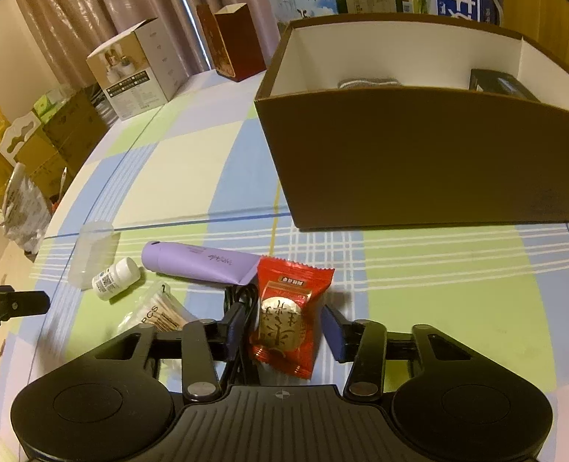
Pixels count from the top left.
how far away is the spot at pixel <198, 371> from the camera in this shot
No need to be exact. I'd say 6 cm.
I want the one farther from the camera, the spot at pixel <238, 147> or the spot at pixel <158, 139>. That would be the spot at pixel <158, 139>.
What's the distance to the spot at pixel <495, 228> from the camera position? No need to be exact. 19 cm from the camera.
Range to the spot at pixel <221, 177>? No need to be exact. Roughly 30 cm from the viewpoint.
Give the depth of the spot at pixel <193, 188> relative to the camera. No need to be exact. Somewhere near 30 cm.
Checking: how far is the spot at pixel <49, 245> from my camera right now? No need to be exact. About 32 cm.
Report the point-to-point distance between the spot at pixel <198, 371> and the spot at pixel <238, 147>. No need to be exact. That's roughly 30 cm.
